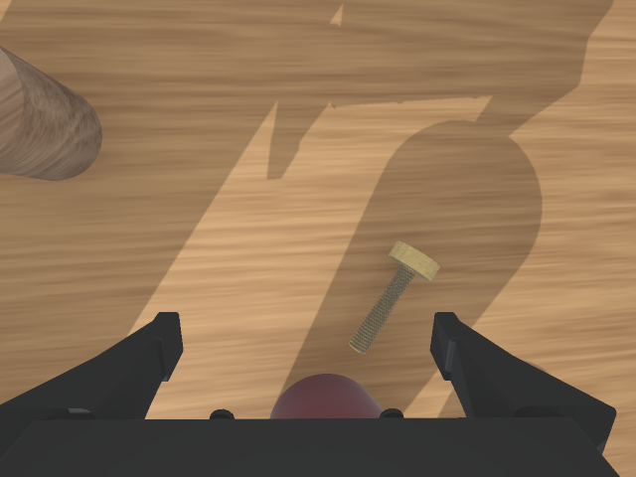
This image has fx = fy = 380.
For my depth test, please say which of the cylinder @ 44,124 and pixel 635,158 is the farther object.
Probably pixel 635,158.
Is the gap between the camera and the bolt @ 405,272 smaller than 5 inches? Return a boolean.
false
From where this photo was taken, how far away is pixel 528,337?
Somewhere near 21.1 centimetres.
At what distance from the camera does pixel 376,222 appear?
Approximately 19.7 centimetres.
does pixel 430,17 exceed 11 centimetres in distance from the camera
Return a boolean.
true
